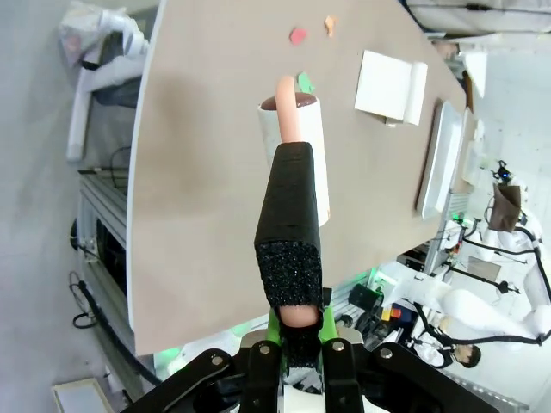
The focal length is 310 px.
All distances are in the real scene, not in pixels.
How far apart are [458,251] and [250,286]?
224.6 centimetres

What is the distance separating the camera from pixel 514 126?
281.6 centimetres

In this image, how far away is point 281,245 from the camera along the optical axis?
0.294ft

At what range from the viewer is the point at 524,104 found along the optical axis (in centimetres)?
267.8

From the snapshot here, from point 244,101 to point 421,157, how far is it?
2.022ft

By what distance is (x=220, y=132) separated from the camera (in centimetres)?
31.8

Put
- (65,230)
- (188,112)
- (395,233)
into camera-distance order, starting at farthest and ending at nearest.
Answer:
1. (65,230)
2. (395,233)
3. (188,112)

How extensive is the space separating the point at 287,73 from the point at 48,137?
89.6 cm

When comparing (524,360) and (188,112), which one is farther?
(524,360)

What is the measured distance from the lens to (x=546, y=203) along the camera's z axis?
2609mm

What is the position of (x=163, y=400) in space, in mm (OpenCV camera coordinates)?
(-33, 55, 75)

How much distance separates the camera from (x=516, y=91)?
2.72 meters

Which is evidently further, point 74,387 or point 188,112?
point 74,387

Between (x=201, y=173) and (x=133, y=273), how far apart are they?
12.4cm

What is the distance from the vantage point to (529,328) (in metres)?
0.74

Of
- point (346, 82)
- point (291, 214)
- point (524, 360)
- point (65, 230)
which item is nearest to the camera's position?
point (291, 214)

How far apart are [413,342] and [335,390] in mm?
2488

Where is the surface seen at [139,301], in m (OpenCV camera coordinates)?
(-0.146, 0.097, 0.301)

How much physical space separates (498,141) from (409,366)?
3971mm

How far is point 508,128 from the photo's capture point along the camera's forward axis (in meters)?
2.87

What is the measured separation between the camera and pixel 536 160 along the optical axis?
8.729ft

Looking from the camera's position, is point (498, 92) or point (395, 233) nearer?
point (395, 233)

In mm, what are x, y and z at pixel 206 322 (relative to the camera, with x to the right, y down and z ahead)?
(-92, 144, 381)
